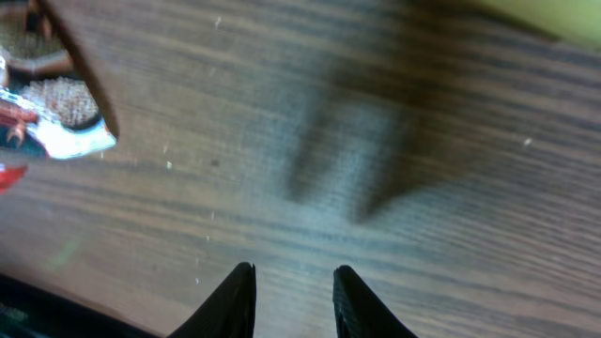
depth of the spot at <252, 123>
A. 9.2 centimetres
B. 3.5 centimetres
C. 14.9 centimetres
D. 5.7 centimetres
A. 9.2 centimetres
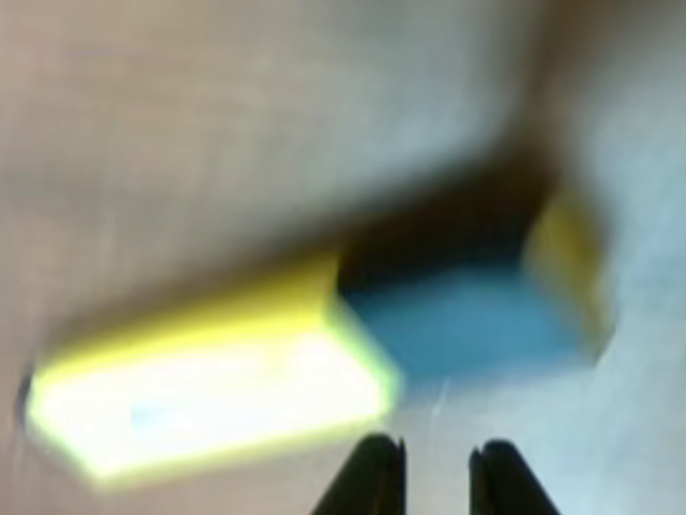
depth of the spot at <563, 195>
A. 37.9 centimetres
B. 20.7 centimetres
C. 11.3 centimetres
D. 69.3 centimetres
C. 11.3 centimetres
